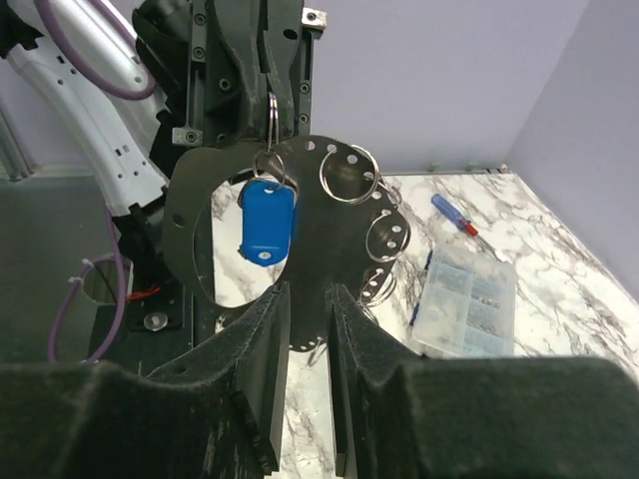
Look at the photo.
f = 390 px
Looking at this picture, how long is the blue plastic tag? In m, please. Round it.
close to 0.04 m
The flat round perforated metal plate located at (334, 250) from the blue plastic tag located at (268, 223), distance? In m, please. Round it.
I get 0.03 m.
Does a 0.01 m opening suffice to grasp the blue plastic tag across its width? Yes or no?
No
